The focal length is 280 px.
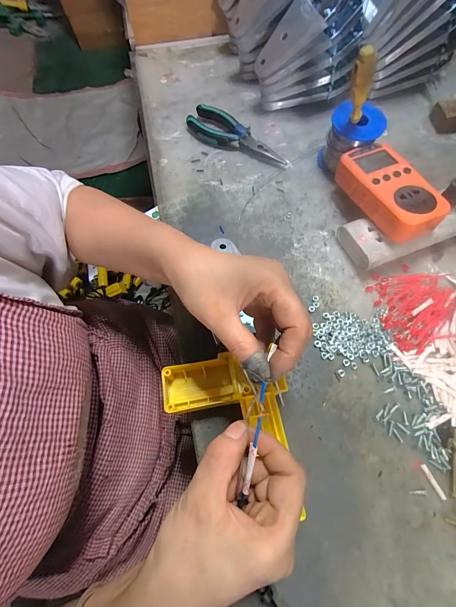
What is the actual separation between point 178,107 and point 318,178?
24.8 centimetres

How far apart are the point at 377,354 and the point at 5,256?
0.368 m

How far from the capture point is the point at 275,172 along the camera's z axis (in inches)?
15.69

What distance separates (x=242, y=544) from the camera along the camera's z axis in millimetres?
154

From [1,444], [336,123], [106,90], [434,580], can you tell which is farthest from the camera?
[106,90]

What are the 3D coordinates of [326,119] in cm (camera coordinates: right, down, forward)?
(15.0, -28.2, 43.5)

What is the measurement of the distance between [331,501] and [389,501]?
0.053 meters

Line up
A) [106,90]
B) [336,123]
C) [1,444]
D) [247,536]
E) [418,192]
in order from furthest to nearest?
1. [106,90]
2. [336,123]
3. [418,192]
4. [1,444]
5. [247,536]

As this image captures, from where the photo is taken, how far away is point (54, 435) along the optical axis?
230 millimetres

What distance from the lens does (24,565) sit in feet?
0.669

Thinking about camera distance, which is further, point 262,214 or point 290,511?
point 262,214

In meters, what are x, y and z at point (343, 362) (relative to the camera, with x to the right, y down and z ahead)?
(0.123, 0.063, 0.303)

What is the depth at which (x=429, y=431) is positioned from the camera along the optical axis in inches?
10.84

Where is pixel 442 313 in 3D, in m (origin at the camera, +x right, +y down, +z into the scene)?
(0.236, 0.010, 0.313)

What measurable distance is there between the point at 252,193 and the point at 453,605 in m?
0.451

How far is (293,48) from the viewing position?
36.7 centimetres

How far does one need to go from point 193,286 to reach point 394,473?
0.840 feet

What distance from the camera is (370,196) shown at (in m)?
0.320

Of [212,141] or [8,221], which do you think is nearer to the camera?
[8,221]

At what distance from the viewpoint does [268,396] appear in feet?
0.876

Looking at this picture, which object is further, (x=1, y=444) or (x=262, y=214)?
(x=262, y=214)

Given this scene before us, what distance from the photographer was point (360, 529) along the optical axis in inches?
9.76

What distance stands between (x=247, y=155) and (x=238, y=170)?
0.029 meters
